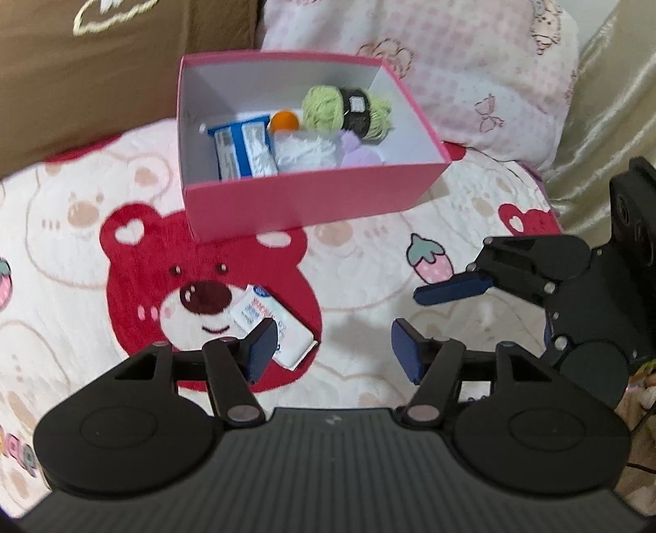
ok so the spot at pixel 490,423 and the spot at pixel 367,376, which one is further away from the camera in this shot spot at pixel 367,376
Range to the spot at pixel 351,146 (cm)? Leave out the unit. 36.8
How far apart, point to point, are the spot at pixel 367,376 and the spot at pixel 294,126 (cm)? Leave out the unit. 31.8
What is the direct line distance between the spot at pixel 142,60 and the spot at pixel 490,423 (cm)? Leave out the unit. 47.0
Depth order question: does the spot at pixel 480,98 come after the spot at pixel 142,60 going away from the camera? yes
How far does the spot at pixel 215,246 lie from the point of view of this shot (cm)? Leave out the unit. 32.6
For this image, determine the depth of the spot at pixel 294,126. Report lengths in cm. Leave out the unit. 37.7
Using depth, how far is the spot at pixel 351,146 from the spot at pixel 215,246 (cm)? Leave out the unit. 20.4
